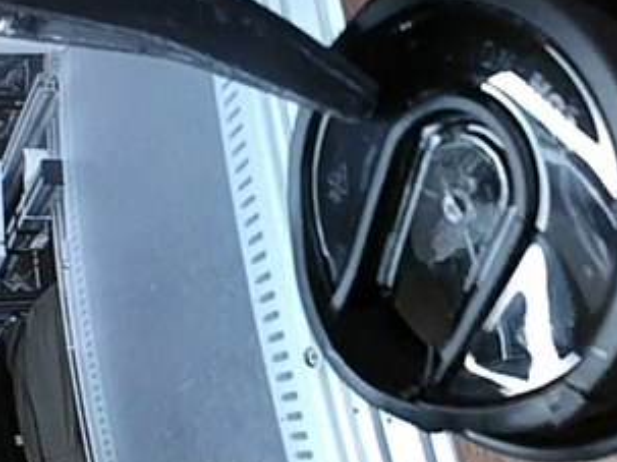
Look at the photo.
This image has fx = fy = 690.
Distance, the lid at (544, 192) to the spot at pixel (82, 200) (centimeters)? roughly 65.1 cm
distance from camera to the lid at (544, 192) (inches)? roughly 3.5 in
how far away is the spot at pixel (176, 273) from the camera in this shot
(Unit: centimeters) roughly 48.4 cm
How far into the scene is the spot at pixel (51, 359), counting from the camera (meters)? roughly 0.843 m
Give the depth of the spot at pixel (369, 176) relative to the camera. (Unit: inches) roughly 4.6 in
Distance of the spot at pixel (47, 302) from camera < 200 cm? yes
